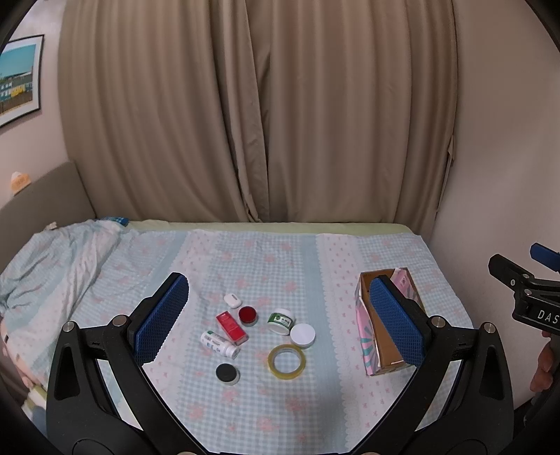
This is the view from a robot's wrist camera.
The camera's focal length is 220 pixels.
Need depth of the point at [192, 75] from the camera. Around 74.5 centimeters
Can you tell how far the point at [364, 337] is from the camera? Around 50.9 centimeters
how far the point at [345, 361] from the point at [263, 51] Around 114.6 centimeters
Is the point at [263, 51] farther from the camera than the point at [345, 361], or is it the other way around? The point at [263, 51]
What distance is the point at [141, 135] from the camera at? Around 85.0 centimeters
Which one is more in the foreground, the point at [293, 98] or the point at [287, 201]? The point at [293, 98]
Estimate the true distance between the point at [287, 201] and the point at [141, 135]. Around 80.7 centimeters
